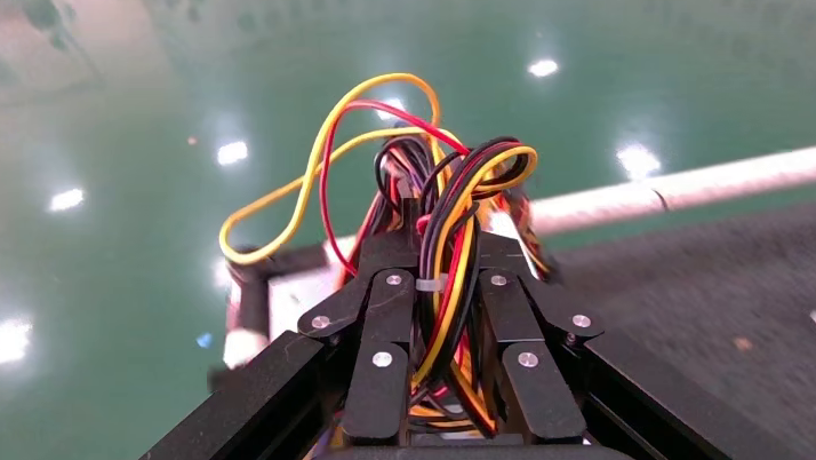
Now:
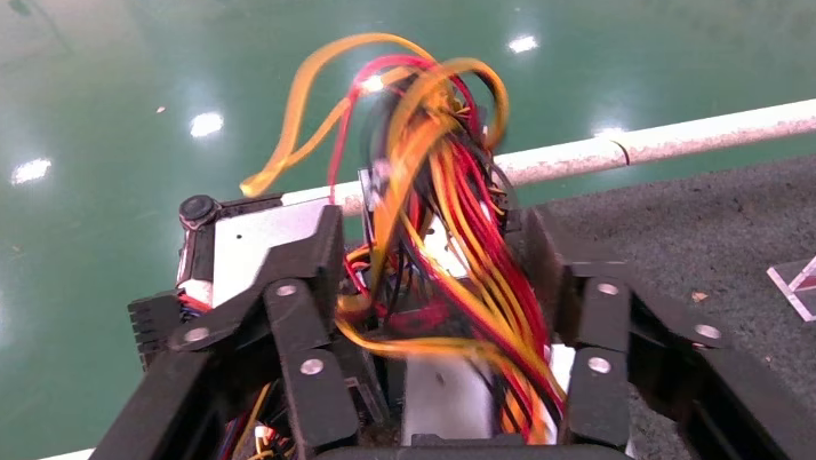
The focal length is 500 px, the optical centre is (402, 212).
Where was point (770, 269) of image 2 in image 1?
[815, 314]
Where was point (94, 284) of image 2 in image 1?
[127, 313]
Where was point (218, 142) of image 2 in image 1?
[245, 173]
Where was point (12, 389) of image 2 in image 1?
[48, 418]
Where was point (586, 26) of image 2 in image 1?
[608, 50]
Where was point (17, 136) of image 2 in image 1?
[53, 168]
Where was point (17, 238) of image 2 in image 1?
[54, 268]
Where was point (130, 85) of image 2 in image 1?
[161, 116]
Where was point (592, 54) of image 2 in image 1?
[615, 77]
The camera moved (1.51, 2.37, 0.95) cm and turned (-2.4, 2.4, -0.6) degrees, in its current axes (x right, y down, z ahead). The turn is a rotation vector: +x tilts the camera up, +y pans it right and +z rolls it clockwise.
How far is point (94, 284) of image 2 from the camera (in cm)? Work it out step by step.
Match in image 1: (127, 313)
Lens distortion: small
Without the rotation = (127, 313) rotated by (2.4, -2.4, 0.6) degrees = (100, 291)
Shift in y = 291 - 284 = 7 px, too small to triangulate
Depth by eye ≈ 151.7 cm
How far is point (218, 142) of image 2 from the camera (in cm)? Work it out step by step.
Match in image 1: (245, 173)
Lens distortion: small
Without the rotation = (245, 173) rotated by (2.4, -2.4, 0.6) degrees = (221, 149)
Shift in y = 149 - 142 = 7 px, too small to triangulate
Depth by eye ≈ 198.9 cm
